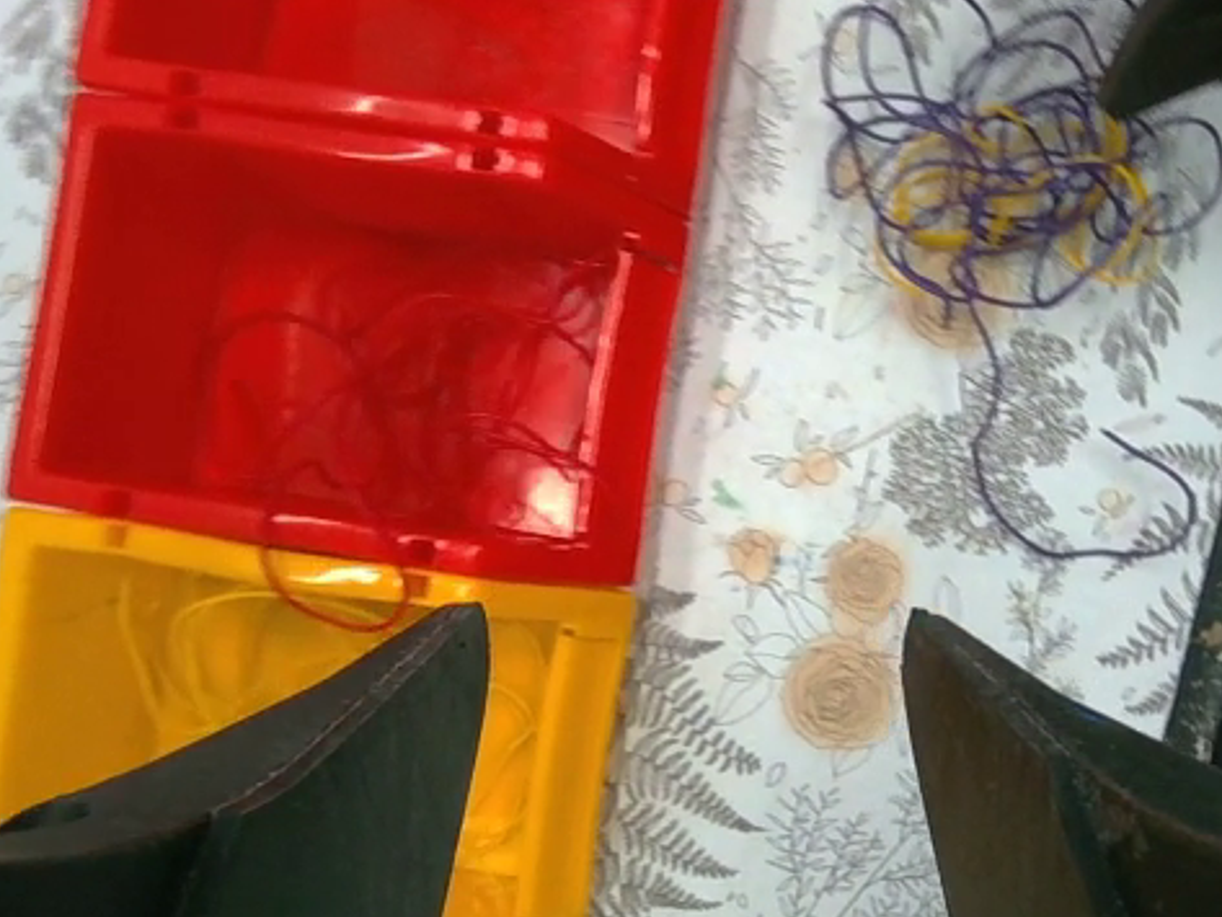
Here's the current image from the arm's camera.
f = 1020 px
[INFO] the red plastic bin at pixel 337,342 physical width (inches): 5
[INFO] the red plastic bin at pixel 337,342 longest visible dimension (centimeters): 18
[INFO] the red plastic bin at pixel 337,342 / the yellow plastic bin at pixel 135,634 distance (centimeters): 12
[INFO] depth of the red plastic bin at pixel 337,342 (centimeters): 36
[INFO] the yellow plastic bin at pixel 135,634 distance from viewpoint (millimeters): 337
